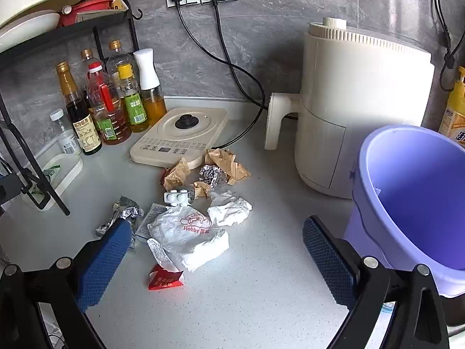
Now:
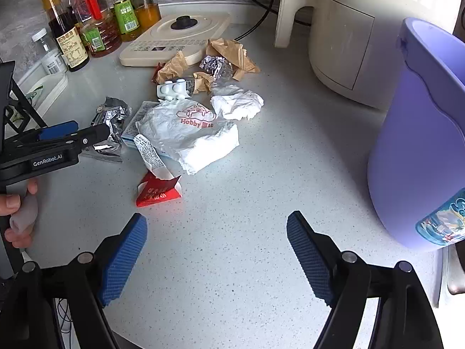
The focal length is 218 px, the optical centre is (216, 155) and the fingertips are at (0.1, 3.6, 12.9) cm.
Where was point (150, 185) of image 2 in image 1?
[160, 274]
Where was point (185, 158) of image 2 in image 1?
[187, 260]
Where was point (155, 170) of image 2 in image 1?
[163, 264]
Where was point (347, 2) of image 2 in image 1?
[323, 116]
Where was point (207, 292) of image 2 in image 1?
out of view
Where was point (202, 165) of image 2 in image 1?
[200, 264]
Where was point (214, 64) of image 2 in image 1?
[211, 173]
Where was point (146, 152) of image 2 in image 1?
[156, 251]
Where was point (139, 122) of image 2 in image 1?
[150, 224]
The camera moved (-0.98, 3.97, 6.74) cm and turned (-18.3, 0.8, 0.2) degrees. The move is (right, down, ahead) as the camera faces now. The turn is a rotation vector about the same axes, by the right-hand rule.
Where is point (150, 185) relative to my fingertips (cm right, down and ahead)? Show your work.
Match in image 1: (160, 274)
Lens distortion: too large to triangulate
Depth by eye ≈ 21.0 cm
Right of the camera ≈ -6.5 cm
Down from the camera ≈ 3.0 cm
From the fingertips = (right, down, depth) - fingertips = (-6.5, 3.0, 21.0) - (0.1, 3.6, 12.9) = (-6.6, -0.6, 8.1) cm
Would closing now pinch that exact spot? no
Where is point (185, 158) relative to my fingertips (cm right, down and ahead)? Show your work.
Match in image 1: (187, 260)
Lens distortion: too large to triangulate
Depth by eye ≈ 18.0 cm
Right of the camera = (x - centre x) * depth / focal length = (185 - 216) * 18.0 / 218 = -2.6 cm
Down from the camera = (y - centre y) * depth / focal length = (158 - 155) * 18.0 / 218 = 0.2 cm
From the fingertips = (right, down, depth) - fingertips = (-2.6, 0.2, 18.0) - (0.1, 3.6, 12.9) = (-2.7, -3.4, 5.1) cm
Would closing now pinch that exact spot? no
